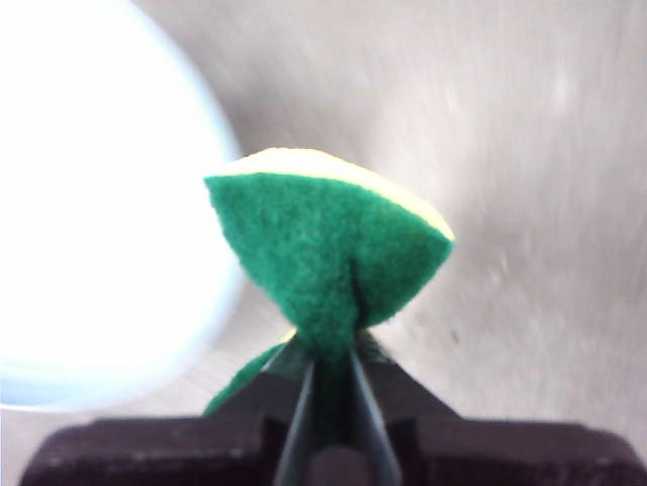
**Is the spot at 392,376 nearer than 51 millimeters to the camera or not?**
nope

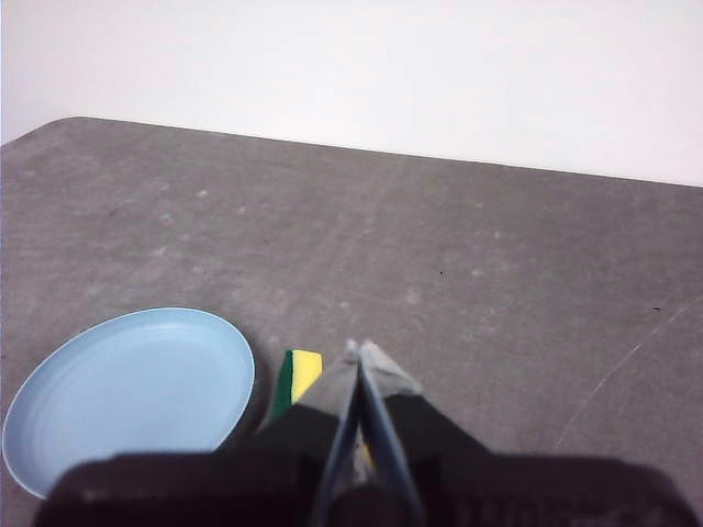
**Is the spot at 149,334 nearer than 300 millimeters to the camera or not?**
nope

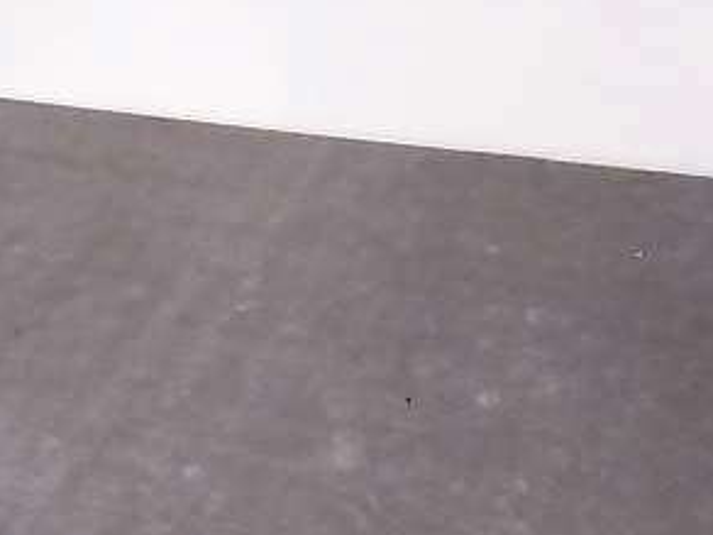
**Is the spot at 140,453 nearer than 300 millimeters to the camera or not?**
nope

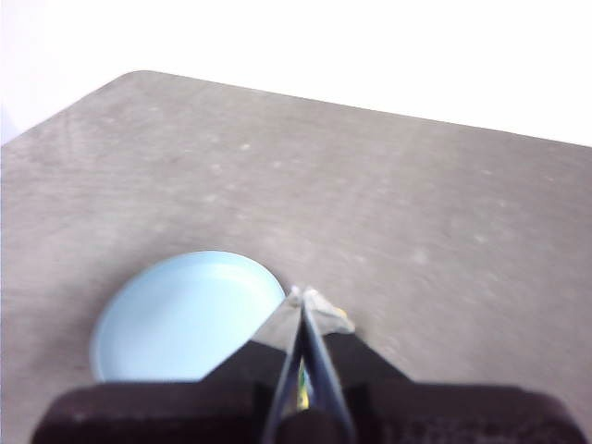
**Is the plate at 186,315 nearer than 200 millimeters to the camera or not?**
nope

